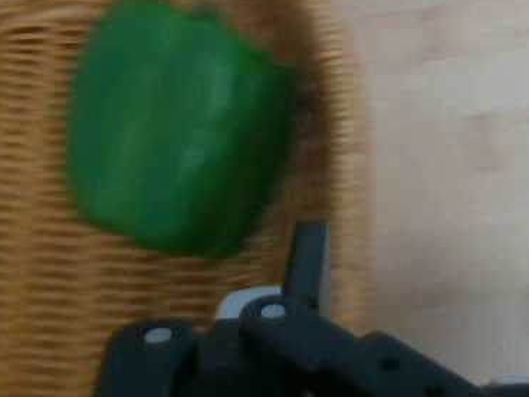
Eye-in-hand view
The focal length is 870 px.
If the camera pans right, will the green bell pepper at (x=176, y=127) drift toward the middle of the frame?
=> No.
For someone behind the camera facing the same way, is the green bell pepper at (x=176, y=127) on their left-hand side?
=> Yes.
